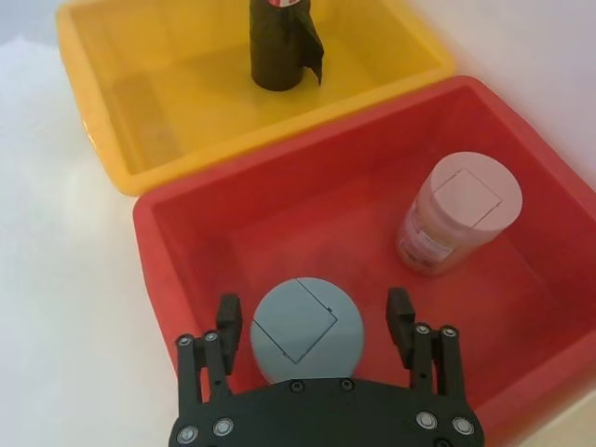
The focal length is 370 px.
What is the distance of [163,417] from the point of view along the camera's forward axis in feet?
0.702

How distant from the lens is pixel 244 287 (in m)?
0.243

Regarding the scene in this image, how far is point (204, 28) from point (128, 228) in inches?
7.22

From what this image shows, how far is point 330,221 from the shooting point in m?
0.264

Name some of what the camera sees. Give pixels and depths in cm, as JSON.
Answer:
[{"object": "grey lid", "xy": [307, 325], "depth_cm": 16.4}, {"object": "pink lid", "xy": [456, 210], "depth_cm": 18.5}]

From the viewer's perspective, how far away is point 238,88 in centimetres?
31.8

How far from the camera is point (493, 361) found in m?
0.222

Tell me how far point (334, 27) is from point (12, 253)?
0.324 meters

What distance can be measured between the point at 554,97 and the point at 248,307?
235 millimetres

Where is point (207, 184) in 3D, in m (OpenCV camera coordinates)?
(-0.051, -0.021, 0.201)

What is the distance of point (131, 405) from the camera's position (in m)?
0.217

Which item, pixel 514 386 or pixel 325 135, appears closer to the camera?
pixel 514 386

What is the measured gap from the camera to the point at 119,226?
26.3 cm

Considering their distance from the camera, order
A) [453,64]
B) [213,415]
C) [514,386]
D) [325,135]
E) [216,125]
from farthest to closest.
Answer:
[216,125] > [453,64] > [325,135] > [514,386] > [213,415]

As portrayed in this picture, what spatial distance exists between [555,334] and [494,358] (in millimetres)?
44

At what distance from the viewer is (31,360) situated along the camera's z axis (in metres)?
0.227

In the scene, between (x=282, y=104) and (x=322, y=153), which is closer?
(x=322, y=153)

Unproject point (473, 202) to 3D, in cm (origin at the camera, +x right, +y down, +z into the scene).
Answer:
(8.9, -1.1, 18.7)
